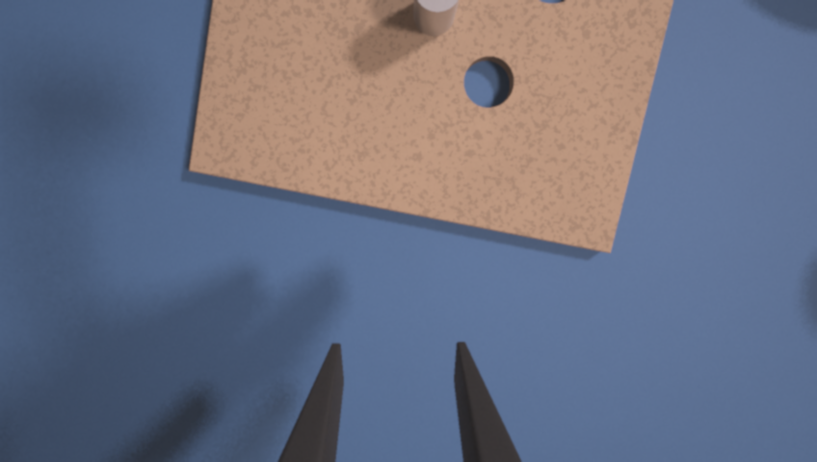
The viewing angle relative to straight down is 7 deg.
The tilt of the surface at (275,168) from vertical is 90 deg.
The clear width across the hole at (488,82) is 2 cm.
